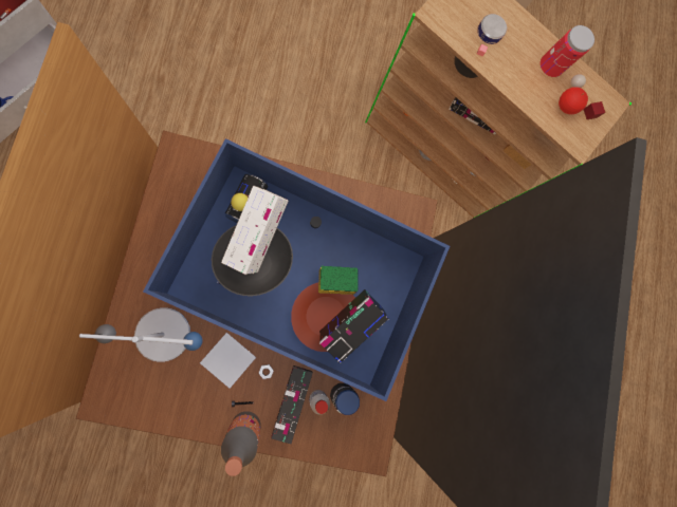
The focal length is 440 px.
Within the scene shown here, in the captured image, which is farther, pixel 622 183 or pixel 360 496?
pixel 360 496

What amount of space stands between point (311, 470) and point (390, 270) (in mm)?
1130

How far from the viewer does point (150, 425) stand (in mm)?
1083

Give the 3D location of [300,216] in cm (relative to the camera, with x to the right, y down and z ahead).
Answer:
(-10.4, -10.4, 120.2)

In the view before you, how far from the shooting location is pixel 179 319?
3.650ft

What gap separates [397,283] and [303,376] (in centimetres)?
35.7

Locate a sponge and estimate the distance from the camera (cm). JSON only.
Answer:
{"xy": [337, 280], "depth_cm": 113.5}

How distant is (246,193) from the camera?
1.079 meters

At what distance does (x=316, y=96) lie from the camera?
2105mm

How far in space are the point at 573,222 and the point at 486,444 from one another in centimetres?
53.4

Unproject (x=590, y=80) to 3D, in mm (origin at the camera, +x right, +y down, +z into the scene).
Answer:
(816, -559, 1410)

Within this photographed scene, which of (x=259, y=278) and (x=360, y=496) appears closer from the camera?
(x=259, y=278)

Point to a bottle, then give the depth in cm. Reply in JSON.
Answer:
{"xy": [318, 401], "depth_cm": 104.3}

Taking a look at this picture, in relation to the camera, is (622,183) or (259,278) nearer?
(622,183)

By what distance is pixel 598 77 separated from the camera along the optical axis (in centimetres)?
141.5

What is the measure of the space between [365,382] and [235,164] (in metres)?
0.683

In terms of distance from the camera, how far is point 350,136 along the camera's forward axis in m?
2.100

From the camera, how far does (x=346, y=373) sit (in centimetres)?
116.0

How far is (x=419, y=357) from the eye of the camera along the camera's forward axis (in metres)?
1.585

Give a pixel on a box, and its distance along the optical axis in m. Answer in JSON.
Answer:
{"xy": [254, 230], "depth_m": 0.965}
